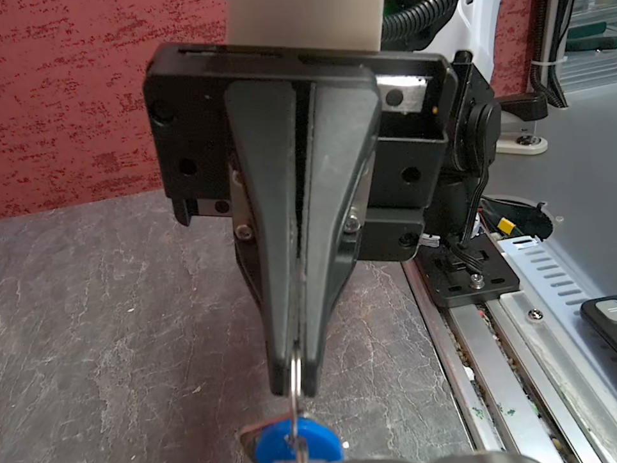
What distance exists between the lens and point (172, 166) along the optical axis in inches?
6.06

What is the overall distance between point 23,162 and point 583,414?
2.584 feet

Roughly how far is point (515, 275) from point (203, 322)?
27.5 cm

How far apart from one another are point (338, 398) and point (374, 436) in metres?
0.038

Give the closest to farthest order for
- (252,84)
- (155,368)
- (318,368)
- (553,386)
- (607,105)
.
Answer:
(318,368) → (252,84) → (553,386) → (155,368) → (607,105)

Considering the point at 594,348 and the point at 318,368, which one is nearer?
the point at 318,368

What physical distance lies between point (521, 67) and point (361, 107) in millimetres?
668

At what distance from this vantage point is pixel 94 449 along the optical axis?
29.5cm

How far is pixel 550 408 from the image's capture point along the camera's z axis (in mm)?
268

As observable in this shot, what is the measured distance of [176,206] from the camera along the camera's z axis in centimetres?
17.1

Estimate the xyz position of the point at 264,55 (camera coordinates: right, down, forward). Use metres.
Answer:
(-0.014, -0.051, 0.142)

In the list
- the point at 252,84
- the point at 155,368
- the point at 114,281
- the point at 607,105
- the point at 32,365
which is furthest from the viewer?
the point at 607,105

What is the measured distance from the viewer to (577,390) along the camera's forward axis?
0.894ft

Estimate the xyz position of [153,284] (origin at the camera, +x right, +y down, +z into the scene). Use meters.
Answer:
(-0.165, 0.054, 0.454)

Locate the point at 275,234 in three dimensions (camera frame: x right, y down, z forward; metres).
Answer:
(-0.008, 0.001, 0.107)

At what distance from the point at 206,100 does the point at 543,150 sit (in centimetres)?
51.6

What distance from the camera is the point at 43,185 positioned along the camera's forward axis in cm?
71.4

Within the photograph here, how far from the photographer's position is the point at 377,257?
17.2 cm

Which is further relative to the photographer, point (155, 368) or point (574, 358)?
point (155, 368)

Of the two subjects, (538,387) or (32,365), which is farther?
(32,365)

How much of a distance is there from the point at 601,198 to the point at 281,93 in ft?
1.446

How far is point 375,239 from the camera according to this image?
0.552 feet

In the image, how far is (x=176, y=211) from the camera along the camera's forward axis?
174 mm
